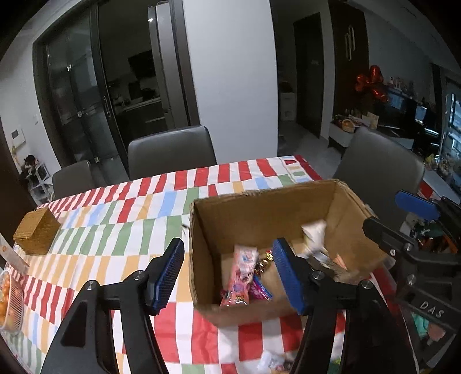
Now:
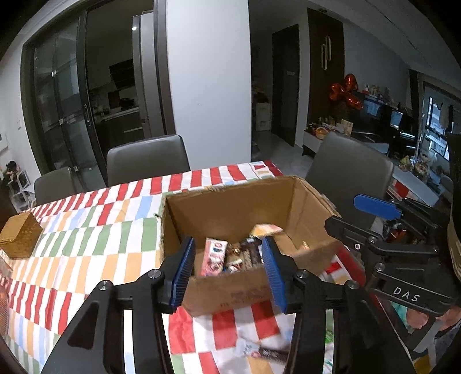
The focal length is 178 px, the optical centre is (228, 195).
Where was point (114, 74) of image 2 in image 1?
[133, 65]
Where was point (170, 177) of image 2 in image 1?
[195, 171]
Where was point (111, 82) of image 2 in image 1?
[131, 72]
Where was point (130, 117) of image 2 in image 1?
[152, 107]
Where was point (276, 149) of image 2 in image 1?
[302, 140]
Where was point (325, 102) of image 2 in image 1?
[351, 93]
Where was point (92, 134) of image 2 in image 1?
[112, 125]
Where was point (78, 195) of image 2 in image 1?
[98, 189]
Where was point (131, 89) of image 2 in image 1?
[152, 79]
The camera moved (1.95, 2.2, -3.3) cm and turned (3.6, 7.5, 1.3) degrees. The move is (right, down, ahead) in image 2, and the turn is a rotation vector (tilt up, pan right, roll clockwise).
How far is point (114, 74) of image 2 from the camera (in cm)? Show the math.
In image 1: (133, 65)
Lens distortion: too large to triangulate
Depth by eye ≈ 225.8 cm
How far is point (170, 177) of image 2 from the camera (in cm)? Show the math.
In image 1: (195, 171)
Lens distortion: small
Without the rotation = (195, 171) rotated by (-3.6, -7.5, -1.3) degrees = (170, 183)
Shift in y = 183 - 177 = 6 px, too small to triangulate
Depth by eye ≈ 61.2 cm
